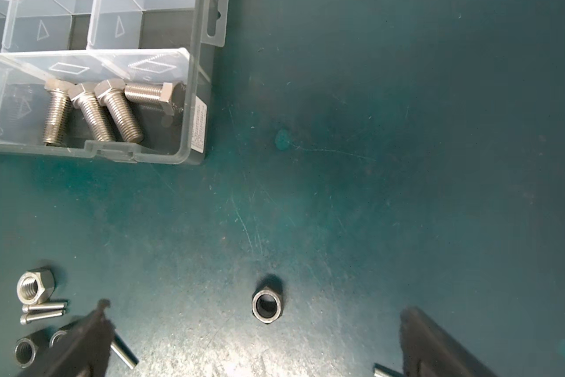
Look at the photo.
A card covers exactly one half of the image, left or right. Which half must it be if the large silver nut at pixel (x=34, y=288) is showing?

right

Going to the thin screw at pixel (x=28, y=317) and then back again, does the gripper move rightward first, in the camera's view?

no

